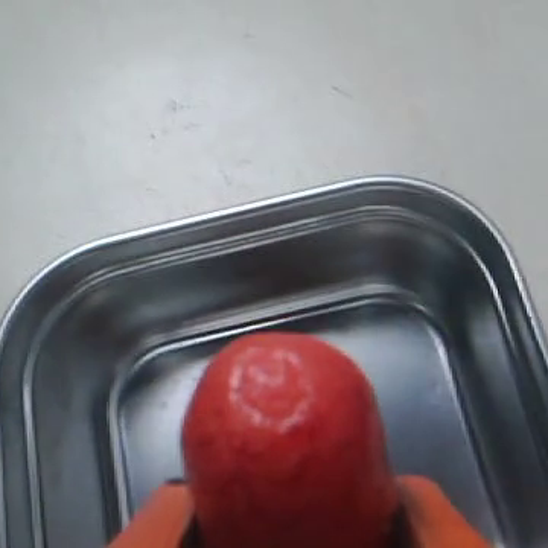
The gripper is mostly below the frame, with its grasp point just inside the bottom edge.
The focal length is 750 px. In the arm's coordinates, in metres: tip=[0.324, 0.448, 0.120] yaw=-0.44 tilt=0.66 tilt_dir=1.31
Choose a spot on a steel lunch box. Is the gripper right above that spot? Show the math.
Steel lunch box: pixel (61, 382)
Spot straight below the gripper: (345, 545)
Error right in the picture ~ -0.084 m
Error up in the picture ~ 0.047 m
Picture right, in the arm's axes = (cos(yaw), sin(yaw)) = (cos(-0.44), sin(-0.44)) = (0.905, -0.426)
Picture up, in the arm's axes = (-sin(yaw), cos(yaw)) = (0.426, 0.905)
Move = error right * picture right + error up * picture up = -0.084 * (0.905, -0.426) + 0.047 * (0.426, 0.905) = (-0.056, 0.078) m
Target = tip + move = (0.324, 0.448) + (-0.056, 0.078) = (0.268, 0.526) m
Length of the move = sqrt((-0.056)**2 + 0.078**2) = 0.096 m
Lined up (within 0.02 m)? 0.096 >= 0.02, so no
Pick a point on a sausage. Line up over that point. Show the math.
Sausage: pixel (282, 457)
Spot straight below the gripper: (345, 545)
Error right in the picture ~ 0.003 m
Error up in the picture ~ 0.007 m
Picture right, in the arm's axes = (cos(yaw), sin(yaw)) = (cos(-0.44), sin(-0.44)) = (0.905, -0.426)
Picture up, in the arm's axes = (-sin(yaw), cos(yaw)) = (0.426, 0.905)
Move = error right * picture right + error up * picture up = 0.003 * (0.905, -0.426) + 0.007 * (0.426, 0.905) = (0.006, 0.005) m
Target = tip + move = (0.324, 0.448) + (0.006, 0.005) = (0.330, 0.453) m
Length of the move = sqrt(0.006**2 + 0.005**2) = 0.008 m
Lined up already (within 0.02 m)? 0.008 < 0.02, so yes
